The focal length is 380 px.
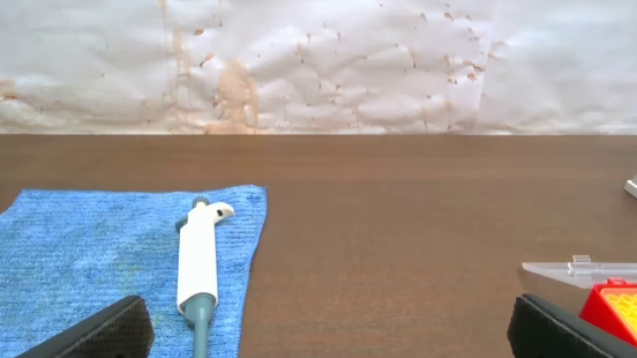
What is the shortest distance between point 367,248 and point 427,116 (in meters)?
0.315

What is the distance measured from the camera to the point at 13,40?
0.543 meters

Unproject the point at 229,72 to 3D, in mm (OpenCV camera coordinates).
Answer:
(-136, -162, 570)

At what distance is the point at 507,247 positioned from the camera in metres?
0.374

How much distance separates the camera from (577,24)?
0.548m

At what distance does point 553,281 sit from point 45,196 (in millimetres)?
543

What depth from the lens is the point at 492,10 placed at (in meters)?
0.536

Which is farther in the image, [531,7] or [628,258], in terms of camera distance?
[531,7]

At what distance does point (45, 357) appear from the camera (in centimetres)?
6.9

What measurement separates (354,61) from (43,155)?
476 mm

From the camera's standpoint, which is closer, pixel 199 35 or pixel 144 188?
pixel 144 188

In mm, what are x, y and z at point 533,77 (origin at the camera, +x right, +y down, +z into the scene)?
(337, -158, 581)

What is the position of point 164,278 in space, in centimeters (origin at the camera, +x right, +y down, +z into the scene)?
(-13.4, 8.7, 32.6)

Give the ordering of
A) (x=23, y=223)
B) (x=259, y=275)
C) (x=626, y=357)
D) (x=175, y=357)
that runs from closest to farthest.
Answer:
(x=626, y=357)
(x=175, y=357)
(x=259, y=275)
(x=23, y=223)

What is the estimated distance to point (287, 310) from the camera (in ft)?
0.994

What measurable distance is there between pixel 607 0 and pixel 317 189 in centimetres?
50.4

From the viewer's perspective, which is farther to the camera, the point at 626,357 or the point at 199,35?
the point at 199,35

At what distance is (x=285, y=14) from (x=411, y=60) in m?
0.198

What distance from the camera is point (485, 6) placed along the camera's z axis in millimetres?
532

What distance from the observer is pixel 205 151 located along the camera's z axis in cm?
55.4

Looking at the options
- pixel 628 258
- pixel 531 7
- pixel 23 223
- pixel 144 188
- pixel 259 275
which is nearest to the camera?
pixel 259 275

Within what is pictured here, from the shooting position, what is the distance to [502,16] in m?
0.539

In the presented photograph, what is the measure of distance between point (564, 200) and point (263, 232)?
362mm
